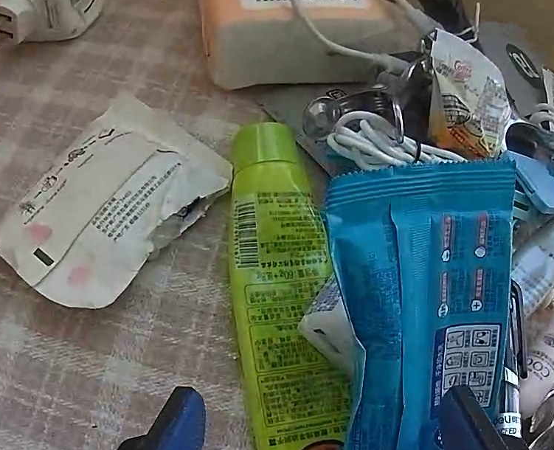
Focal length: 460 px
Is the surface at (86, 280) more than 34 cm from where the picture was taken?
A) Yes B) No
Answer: B
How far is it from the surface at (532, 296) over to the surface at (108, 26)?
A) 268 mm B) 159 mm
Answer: A
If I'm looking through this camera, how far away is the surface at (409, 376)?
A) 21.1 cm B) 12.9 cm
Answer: B
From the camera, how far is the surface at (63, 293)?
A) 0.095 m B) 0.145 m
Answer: B
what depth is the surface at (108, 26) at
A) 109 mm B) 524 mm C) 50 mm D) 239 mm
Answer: D
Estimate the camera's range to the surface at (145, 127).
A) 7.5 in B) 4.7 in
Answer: A
